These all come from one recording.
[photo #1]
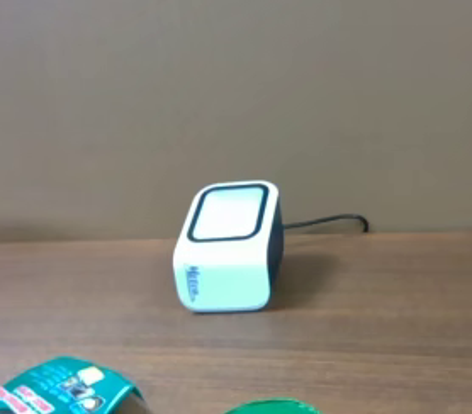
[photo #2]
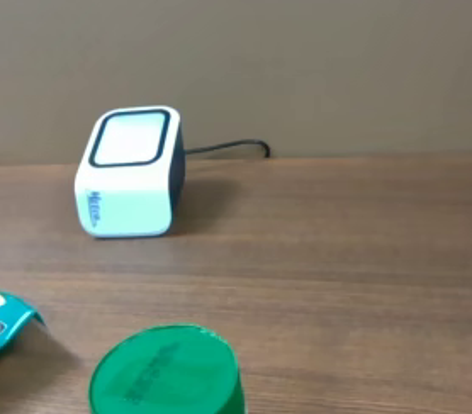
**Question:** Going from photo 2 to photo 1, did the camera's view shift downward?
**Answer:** no

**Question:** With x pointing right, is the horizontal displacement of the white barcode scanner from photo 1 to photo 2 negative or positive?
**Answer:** negative

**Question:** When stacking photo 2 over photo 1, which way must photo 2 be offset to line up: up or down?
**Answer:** down

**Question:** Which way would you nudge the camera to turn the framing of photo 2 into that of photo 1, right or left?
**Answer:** left

